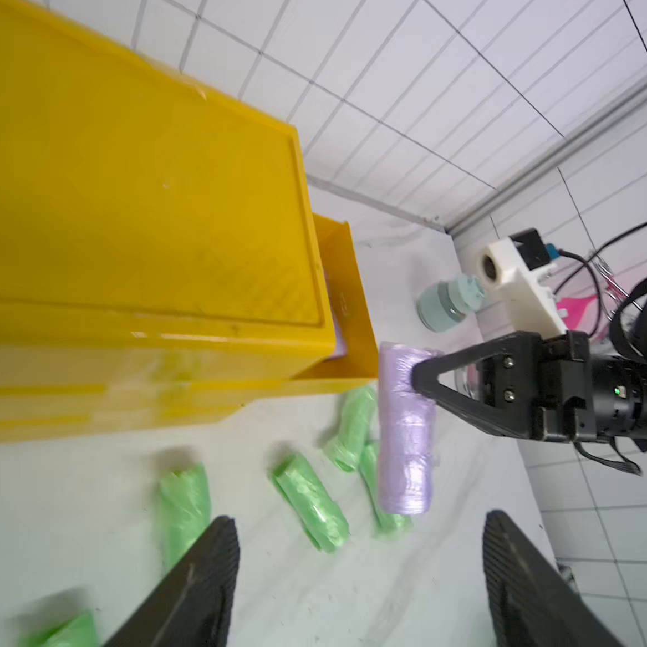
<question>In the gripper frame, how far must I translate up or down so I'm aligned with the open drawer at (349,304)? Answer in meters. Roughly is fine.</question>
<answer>down by 0.09 m</answer>
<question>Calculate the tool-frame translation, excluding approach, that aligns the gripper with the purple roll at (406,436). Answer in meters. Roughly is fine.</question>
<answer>right by 0.04 m and down by 0.10 m</answer>
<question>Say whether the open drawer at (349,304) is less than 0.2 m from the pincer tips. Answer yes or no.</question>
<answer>no</answer>
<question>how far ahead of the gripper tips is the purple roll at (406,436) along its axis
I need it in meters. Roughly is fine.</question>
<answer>0.13 m</answer>
